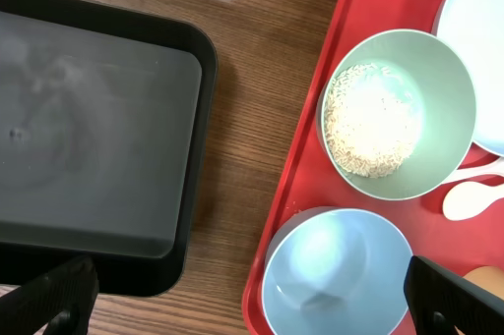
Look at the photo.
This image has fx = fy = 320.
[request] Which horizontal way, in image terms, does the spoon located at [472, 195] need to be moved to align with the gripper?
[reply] left
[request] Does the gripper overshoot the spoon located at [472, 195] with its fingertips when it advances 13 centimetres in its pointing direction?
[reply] no
